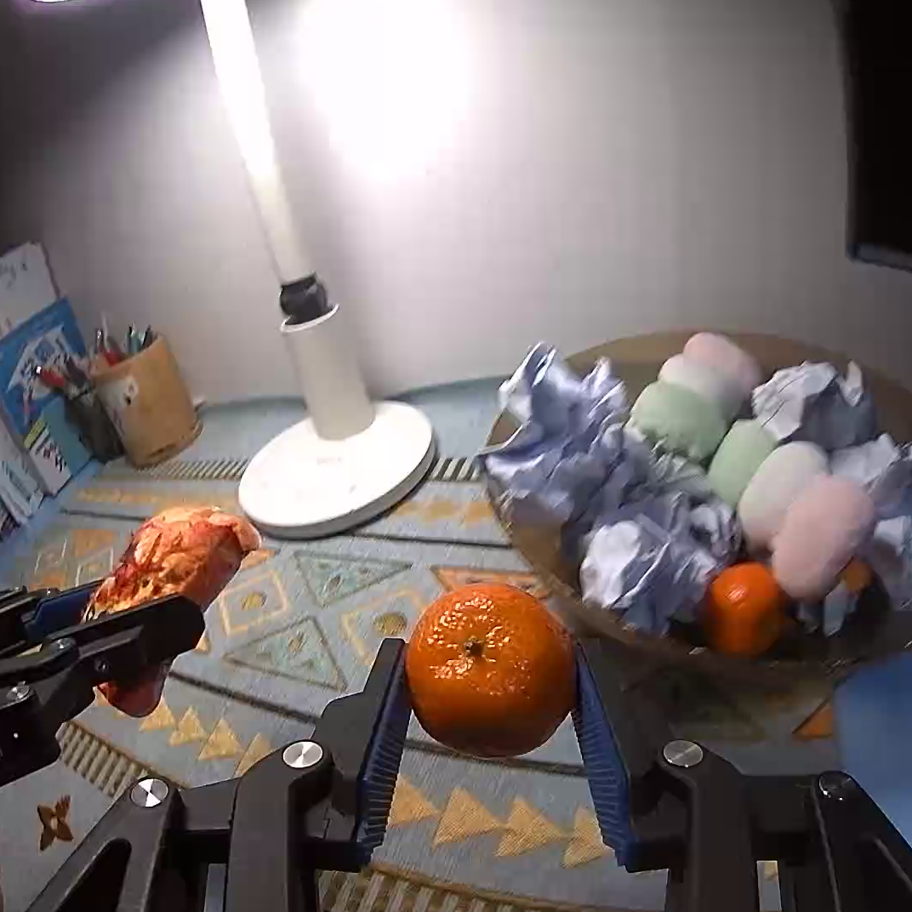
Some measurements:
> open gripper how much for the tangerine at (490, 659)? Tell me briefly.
The tangerine at (490, 659) measures 35 millimetres across.
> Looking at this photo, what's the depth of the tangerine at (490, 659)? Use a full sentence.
The z-distance from the camera to the tangerine at (490, 659) is 101 millimetres.
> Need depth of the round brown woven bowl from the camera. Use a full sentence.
The distance between the camera and the round brown woven bowl comes out to 190 millimetres.
